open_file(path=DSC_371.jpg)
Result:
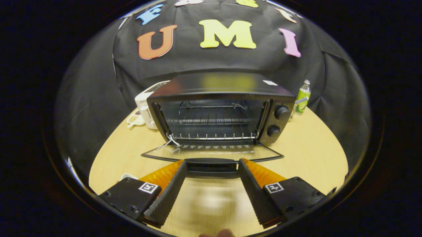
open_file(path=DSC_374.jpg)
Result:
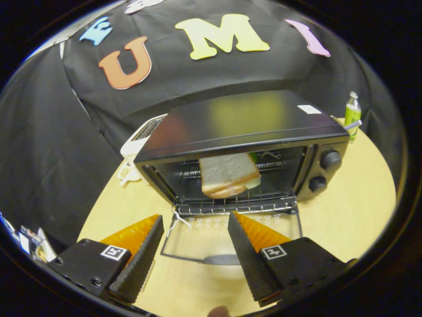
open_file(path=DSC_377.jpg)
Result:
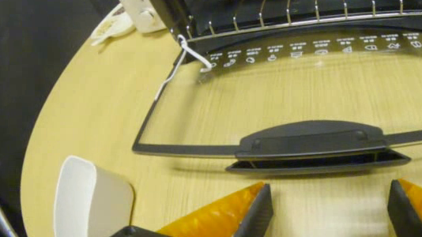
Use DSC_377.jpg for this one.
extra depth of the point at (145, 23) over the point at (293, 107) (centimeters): 16.4
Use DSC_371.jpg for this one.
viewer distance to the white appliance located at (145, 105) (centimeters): 30.3
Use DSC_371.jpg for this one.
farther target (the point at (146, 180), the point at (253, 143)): point at (253, 143)
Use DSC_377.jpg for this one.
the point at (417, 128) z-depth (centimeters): 12.0
